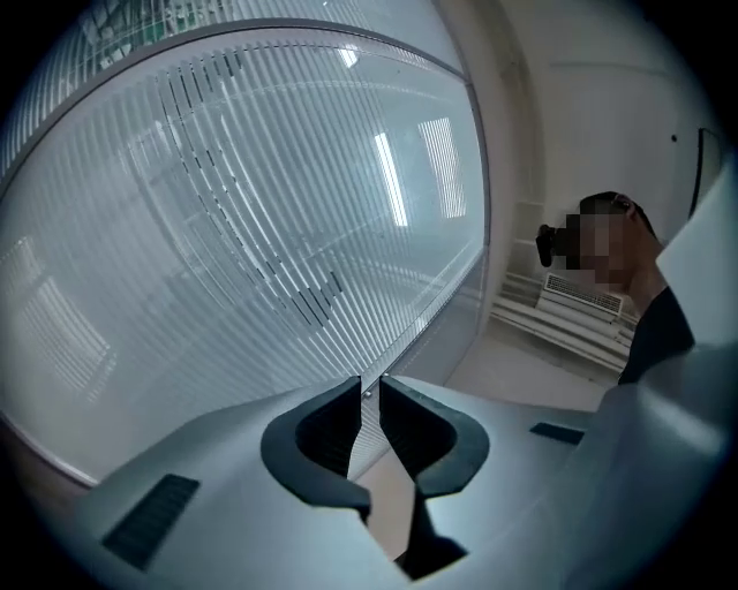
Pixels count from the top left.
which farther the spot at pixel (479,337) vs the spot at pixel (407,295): The spot at pixel (479,337)
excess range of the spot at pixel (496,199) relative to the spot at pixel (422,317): 24 centimeters
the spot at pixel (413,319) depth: 72 centimeters
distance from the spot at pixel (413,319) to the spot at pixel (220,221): 70 centimeters
